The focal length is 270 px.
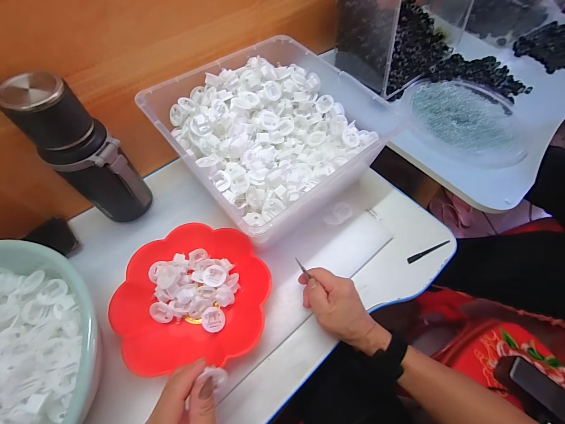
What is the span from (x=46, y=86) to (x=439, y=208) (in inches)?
53.06

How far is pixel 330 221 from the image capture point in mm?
451

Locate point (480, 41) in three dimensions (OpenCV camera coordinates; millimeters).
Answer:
(494, -424, 668)

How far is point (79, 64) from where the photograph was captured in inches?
12.93

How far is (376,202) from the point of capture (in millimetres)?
499

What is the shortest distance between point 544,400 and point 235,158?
2.287ft

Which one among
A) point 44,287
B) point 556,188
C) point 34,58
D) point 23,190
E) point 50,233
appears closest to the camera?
point 34,58

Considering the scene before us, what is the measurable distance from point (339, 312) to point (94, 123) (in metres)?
0.389

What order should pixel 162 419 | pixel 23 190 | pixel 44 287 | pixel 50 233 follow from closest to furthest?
1. pixel 162 419
2. pixel 44 287
3. pixel 23 190
4. pixel 50 233

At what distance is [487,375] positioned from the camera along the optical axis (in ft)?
1.808

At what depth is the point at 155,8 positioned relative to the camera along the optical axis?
347 millimetres

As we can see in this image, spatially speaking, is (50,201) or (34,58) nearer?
(34,58)

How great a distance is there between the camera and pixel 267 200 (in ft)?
1.173

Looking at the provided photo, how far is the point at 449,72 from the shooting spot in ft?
1.908

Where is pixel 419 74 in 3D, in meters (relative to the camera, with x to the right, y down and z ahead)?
(0.291, -0.291, 0.566)

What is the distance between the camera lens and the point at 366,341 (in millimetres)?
335

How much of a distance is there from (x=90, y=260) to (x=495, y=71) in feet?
2.949

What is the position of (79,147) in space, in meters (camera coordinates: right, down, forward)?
(-0.245, -0.077, 0.323)

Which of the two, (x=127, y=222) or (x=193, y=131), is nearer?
(x=193, y=131)

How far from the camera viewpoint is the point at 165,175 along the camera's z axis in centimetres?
50.4

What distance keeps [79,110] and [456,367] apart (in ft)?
2.594

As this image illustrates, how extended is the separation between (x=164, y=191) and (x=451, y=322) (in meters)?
0.982
